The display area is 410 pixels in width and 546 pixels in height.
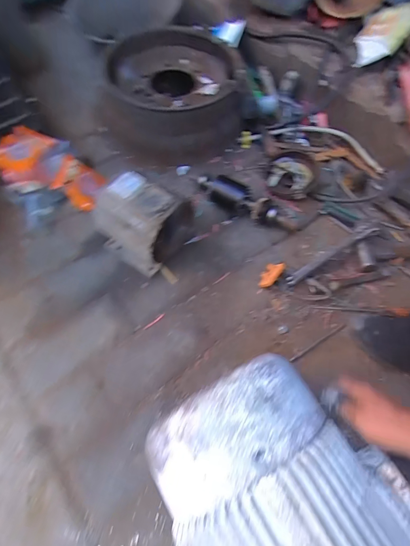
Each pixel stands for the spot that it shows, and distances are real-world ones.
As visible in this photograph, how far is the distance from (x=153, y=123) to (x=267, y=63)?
0.516 meters

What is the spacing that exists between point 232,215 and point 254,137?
31.3cm

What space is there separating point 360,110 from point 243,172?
0.365 m

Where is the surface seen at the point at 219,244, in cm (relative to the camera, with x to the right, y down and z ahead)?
(3.7, -7.3, 77.5)

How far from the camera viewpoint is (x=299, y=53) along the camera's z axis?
0.935 metres

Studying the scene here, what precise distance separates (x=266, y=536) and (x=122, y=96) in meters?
0.924

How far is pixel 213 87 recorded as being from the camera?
0.876 m

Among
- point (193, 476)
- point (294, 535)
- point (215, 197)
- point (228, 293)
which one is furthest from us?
point (215, 197)

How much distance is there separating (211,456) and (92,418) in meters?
0.350

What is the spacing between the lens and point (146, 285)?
70.8cm

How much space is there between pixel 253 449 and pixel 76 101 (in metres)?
1.195

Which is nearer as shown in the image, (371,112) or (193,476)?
(193,476)

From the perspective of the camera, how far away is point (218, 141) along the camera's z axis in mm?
891

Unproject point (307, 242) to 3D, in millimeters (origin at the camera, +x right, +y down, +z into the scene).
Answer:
(268, -81, 780)

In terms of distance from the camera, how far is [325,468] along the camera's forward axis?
343 mm

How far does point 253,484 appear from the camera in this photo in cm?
32.1

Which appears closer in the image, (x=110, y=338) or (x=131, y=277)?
(x=110, y=338)

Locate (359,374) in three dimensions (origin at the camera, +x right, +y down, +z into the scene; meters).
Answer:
(0.325, 0.213, 0.628)

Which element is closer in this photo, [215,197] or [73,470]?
[73,470]

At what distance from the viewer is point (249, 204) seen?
2.497ft

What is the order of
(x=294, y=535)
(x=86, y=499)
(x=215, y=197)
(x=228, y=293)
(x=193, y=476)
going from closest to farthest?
(x=294, y=535)
(x=193, y=476)
(x=86, y=499)
(x=228, y=293)
(x=215, y=197)

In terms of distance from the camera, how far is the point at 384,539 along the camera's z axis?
1.041ft

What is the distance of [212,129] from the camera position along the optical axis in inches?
33.22
